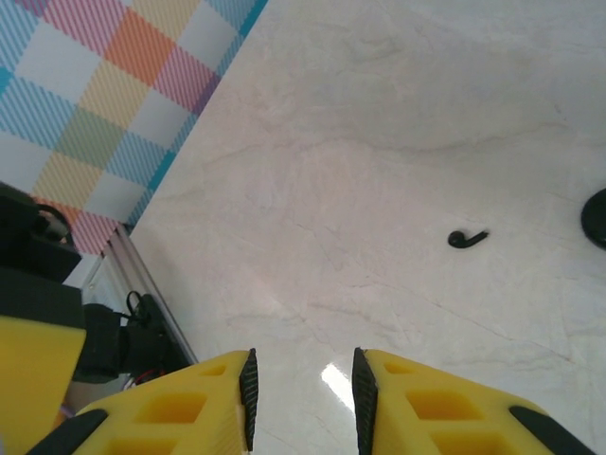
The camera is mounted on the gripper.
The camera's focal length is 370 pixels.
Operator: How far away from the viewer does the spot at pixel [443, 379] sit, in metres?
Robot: Roughly 0.072 metres.
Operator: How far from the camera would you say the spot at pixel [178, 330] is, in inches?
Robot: Roughly 21.2 inches.
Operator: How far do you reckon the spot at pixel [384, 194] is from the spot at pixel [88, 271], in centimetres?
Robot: Roughly 64.4 centimetres.
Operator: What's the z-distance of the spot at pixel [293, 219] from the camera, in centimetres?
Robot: Roughly 46.0 centimetres.
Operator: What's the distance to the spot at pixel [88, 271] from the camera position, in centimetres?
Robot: Roughly 75.3 centimetres.
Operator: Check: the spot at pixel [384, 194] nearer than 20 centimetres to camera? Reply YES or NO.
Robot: NO.
